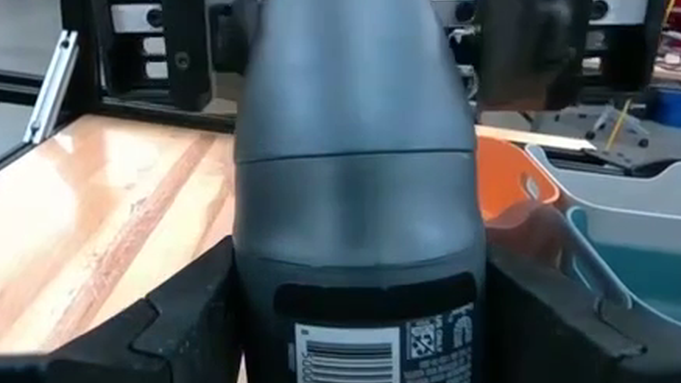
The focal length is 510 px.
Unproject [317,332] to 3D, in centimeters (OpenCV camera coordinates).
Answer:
(-0.4, 2.1, 7.7)

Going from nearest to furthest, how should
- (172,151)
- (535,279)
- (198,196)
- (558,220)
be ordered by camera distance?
(535,279)
(558,220)
(198,196)
(172,151)

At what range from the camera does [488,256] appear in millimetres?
95

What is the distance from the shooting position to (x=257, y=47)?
0.089 m

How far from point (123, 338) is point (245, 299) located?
0.089 ft

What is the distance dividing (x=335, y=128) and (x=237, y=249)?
29 millimetres

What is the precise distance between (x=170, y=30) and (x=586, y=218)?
37.0 centimetres

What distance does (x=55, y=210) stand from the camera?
1.417ft

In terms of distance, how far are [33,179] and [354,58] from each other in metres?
0.496

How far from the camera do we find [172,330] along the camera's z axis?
2.53 inches

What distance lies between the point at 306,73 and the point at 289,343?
0.043 metres

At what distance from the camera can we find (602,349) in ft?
0.211

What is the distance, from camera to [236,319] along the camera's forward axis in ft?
0.294

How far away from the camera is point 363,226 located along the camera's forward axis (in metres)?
0.076

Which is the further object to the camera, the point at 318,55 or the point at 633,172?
the point at 633,172

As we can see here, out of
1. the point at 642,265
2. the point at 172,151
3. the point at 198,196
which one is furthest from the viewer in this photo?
the point at 172,151

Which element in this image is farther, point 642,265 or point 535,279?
point 642,265

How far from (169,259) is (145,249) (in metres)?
0.023

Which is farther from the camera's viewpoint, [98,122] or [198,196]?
[98,122]

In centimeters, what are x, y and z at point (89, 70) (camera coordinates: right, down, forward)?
(-32.2, -15.4, 61.4)

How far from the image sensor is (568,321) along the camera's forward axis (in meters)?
0.071

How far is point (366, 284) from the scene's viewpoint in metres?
0.075

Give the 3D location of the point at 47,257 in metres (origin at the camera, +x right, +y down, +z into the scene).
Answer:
(-0.228, 0.052, 0.375)
